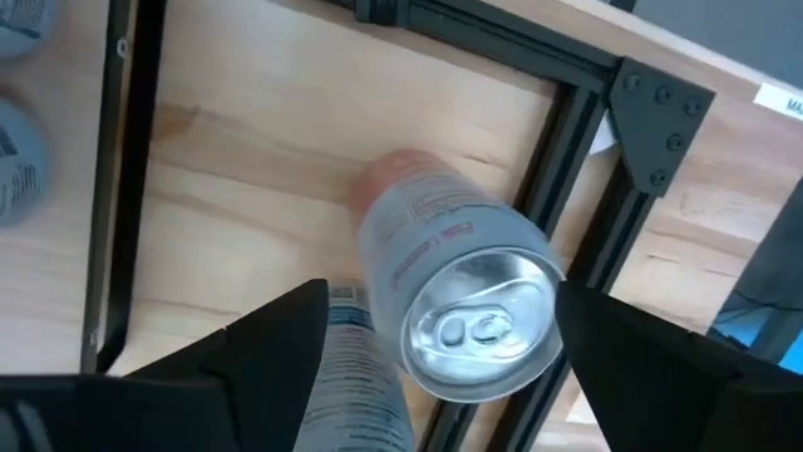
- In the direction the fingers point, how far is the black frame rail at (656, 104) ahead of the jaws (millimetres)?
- 109 mm
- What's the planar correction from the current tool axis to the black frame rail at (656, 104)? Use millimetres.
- right: 111 mm, then up: 43 mm
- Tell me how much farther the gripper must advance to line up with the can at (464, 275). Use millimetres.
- 6 mm
